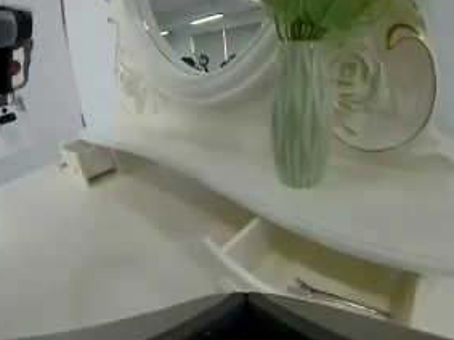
> Could you tell me whether the vase would fit into a gap 0.85 inches wide? Yes or no?
no
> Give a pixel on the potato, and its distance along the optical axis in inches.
I don't see any potato in this image.
